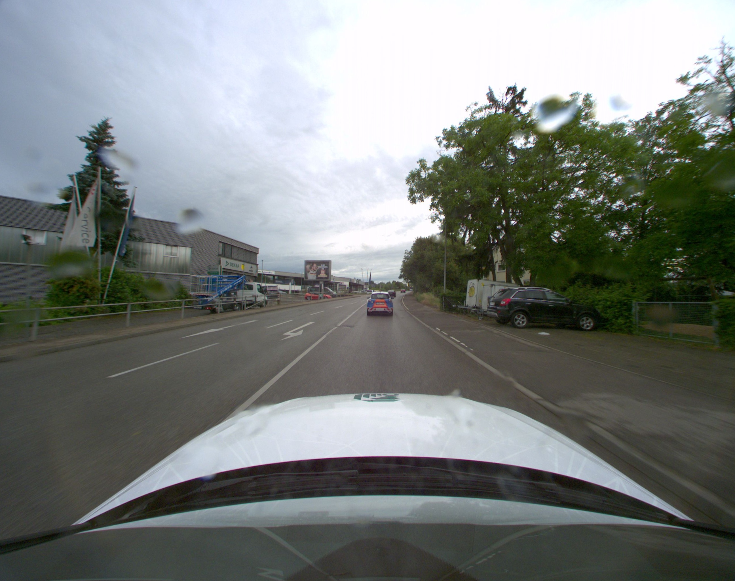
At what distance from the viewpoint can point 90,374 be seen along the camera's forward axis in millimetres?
4958

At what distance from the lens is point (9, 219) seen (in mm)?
18143

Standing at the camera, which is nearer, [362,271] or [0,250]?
[0,250]

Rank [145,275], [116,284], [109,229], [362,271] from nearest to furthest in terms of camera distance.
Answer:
[116,284]
[109,229]
[145,275]
[362,271]

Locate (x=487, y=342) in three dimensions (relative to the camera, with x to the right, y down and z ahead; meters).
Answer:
(3.33, 1.53, 8.01)

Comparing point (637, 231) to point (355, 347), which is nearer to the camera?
point (355, 347)

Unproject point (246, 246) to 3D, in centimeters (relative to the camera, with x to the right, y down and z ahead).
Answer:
(-1446, -478, 3159)

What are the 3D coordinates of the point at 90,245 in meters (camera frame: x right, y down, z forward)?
(-14.77, -2.24, 14.39)

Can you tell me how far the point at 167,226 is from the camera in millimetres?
23032

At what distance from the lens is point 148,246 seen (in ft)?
73.6

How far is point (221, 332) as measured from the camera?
9824 millimetres

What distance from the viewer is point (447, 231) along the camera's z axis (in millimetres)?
24349

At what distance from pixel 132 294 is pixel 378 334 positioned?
18375 millimetres

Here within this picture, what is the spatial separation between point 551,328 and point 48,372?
14.9 meters

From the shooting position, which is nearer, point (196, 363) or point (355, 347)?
point (196, 363)

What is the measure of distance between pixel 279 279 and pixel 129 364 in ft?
225

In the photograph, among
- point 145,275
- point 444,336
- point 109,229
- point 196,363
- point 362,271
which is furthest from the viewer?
point 362,271

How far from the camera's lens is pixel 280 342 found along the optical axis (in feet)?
26.3

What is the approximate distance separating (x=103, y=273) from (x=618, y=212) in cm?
3169

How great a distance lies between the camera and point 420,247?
45.0 meters

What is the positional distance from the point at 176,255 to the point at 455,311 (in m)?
23.5

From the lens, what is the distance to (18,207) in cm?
1833

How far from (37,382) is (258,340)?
4305mm
